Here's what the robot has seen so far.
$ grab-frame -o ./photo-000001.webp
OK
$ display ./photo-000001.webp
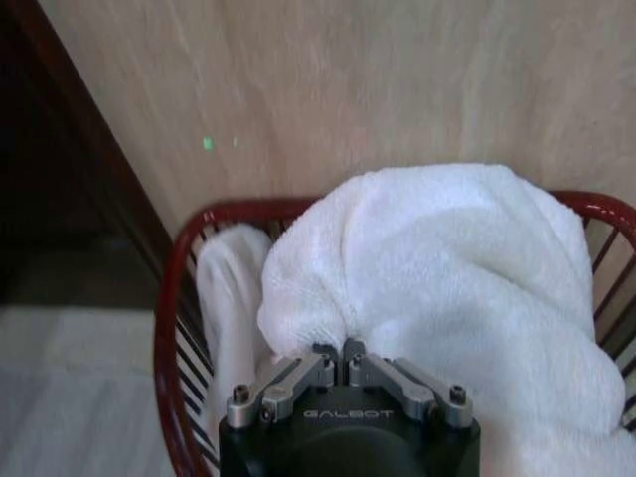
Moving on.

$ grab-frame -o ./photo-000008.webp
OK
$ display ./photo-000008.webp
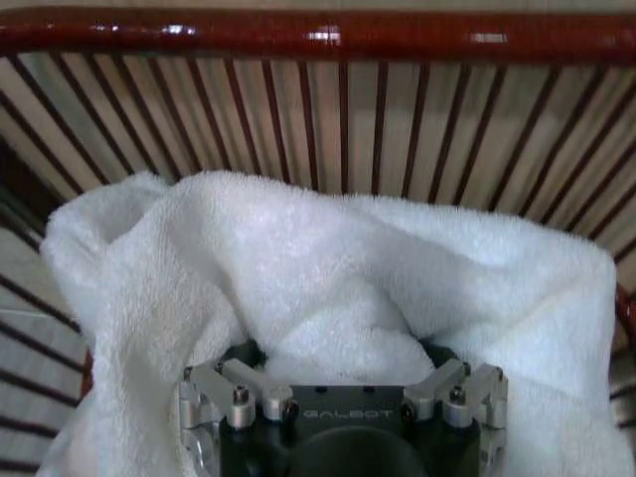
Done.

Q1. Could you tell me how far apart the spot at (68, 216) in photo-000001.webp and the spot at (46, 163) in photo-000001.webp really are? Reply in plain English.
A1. In the real scene, the spot at (68, 216) in photo-000001.webp and the spot at (46, 163) in photo-000001.webp are separated by 99 millimetres, point to point.

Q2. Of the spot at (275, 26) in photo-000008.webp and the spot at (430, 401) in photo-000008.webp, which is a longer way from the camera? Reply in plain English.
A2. Between the spot at (430, 401) in photo-000008.webp and the spot at (275, 26) in photo-000008.webp, the one that lies farther from the camera is the spot at (275, 26) in photo-000008.webp.

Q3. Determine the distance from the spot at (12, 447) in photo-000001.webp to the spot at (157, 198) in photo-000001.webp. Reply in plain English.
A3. As the crow flies, the spot at (12, 447) in photo-000001.webp to the spot at (157, 198) in photo-000001.webp is 607 millimetres.

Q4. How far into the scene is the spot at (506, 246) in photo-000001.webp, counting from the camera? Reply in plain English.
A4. The spot at (506, 246) in photo-000001.webp has a depth from the camera of 213 millimetres.

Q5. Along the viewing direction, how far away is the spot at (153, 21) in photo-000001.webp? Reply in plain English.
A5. The camera sees the spot at (153, 21) in photo-000001.webp at a depth of 229 millimetres.

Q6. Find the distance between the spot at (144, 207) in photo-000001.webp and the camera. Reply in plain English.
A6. The spot at (144, 207) in photo-000001.webp sits 349 millimetres from the camera.

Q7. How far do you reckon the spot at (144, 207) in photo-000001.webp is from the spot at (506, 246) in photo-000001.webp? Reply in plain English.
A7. In the real scene, the spot at (144, 207) in photo-000001.webp and the spot at (506, 246) in photo-000001.webp are separated by 348 millimetres, point to point.

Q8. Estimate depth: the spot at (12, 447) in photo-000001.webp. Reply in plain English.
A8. From where the picture was taken, the spot at (12, 447) in photo-000001.webp is about 619 millimetres away.

